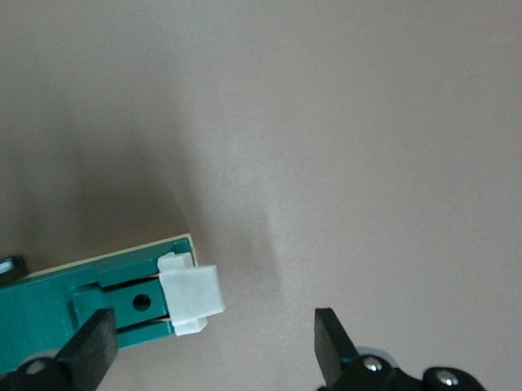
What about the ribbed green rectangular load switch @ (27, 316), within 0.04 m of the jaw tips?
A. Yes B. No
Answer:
B
